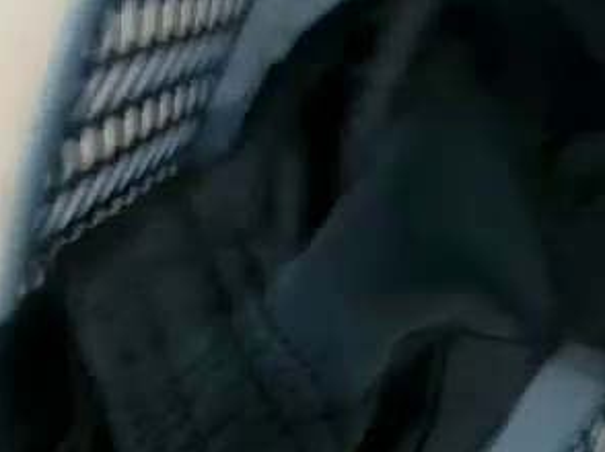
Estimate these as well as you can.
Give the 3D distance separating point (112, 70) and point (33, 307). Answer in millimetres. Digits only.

71

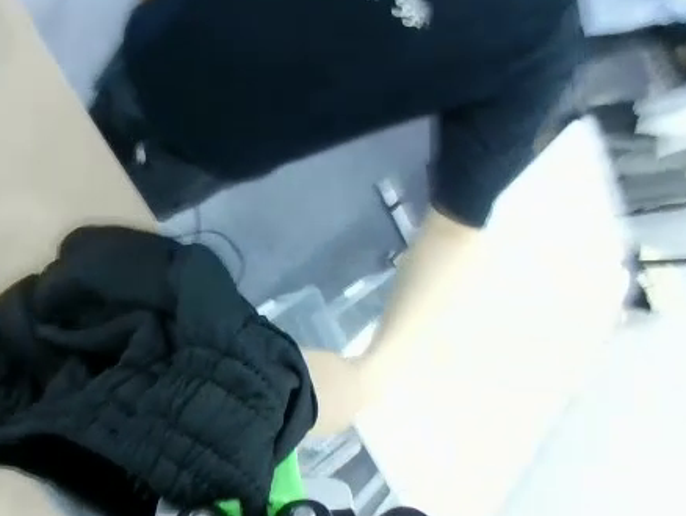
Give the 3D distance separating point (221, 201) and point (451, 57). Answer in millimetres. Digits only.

1366

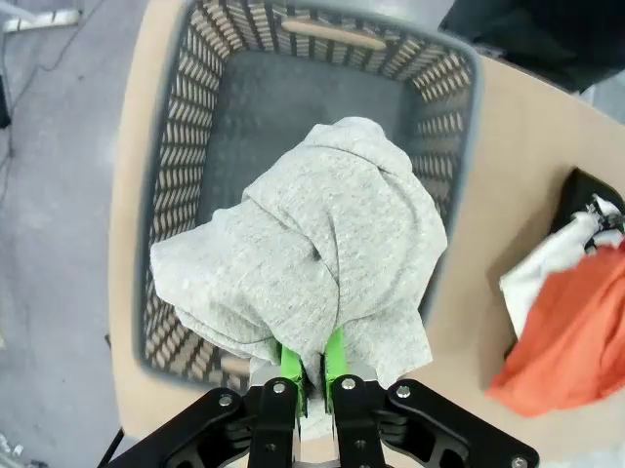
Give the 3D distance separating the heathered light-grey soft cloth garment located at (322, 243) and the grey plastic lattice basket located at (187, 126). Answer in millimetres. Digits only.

201

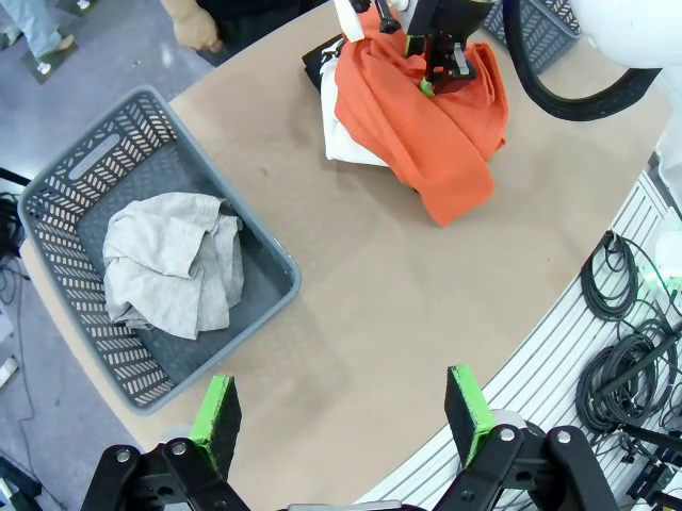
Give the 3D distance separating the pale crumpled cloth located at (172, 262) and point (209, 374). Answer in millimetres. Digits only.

153

